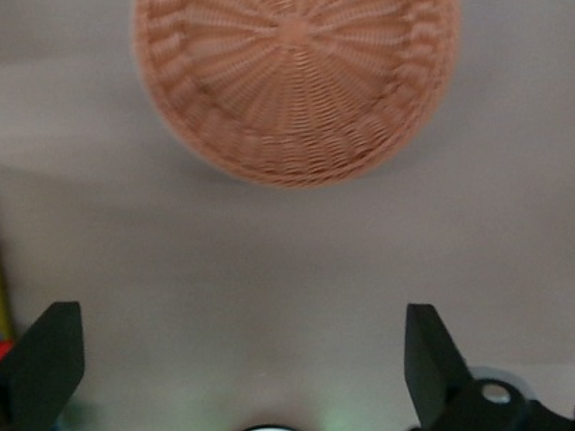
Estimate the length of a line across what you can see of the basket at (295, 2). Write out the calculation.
Real size ≈ 28.8 cm
Edge pixels: (134, 22), (458, 22)
Size in pixels = 458 − 134 = 324 px
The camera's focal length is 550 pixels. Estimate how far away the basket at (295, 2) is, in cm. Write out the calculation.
Depth = focal length × real size ÷ size in pixels = 550 × 28.8 ÷ 324 = 48.9 cm
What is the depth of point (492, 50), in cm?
54.9
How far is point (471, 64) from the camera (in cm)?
55.4
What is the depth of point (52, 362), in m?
0.129
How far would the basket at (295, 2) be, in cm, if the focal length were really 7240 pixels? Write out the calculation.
Depth = focal length × real size ÷ size in pixels = 7240 × 28.8 ÷ 324 = 643.6 cm
